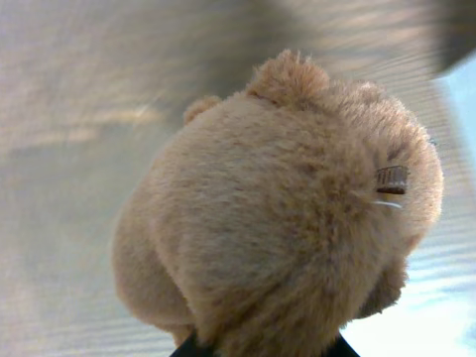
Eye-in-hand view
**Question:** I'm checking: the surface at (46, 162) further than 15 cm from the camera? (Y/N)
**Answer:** Y

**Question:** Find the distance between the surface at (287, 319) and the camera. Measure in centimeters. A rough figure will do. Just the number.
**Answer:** 6

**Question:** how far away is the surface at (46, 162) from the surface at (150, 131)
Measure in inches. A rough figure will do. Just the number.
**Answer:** 4

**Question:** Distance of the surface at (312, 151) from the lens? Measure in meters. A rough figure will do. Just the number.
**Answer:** 0.07

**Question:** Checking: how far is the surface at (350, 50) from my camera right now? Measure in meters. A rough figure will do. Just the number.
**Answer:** 0.24

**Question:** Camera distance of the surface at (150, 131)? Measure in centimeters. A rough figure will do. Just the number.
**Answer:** 26

